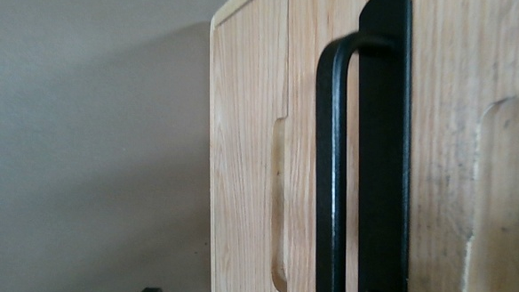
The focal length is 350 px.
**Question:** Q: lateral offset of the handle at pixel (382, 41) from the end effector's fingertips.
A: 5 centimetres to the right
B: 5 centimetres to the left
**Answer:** A

